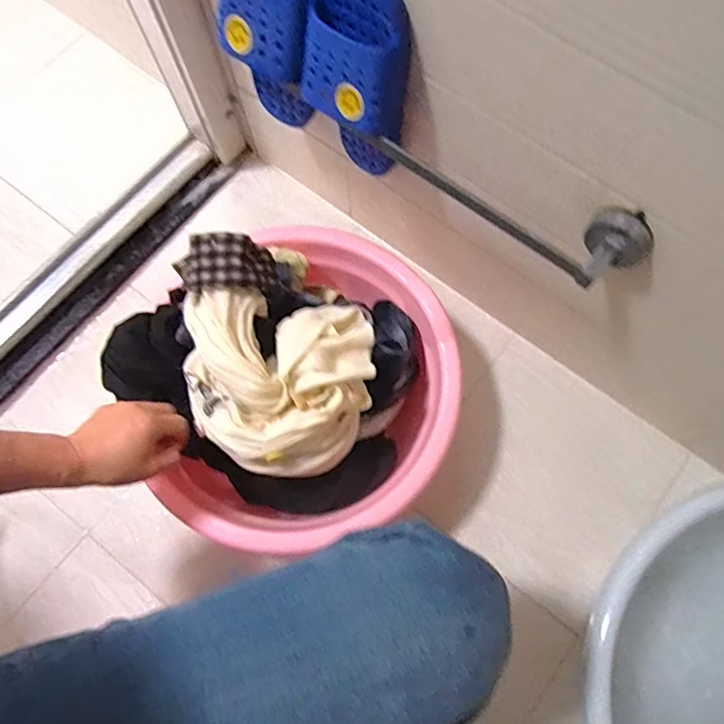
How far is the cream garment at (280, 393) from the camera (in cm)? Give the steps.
Opposite edges: (183, 374), (375, 374)
Physical span ≈ 20.2 cm
Span in the image = 375 − 183 = 192 px
Focal length ≈ 530 px
Distance = focal length × physical span / span in the image = 530 × 20.2 / 192 = 55.8 cm
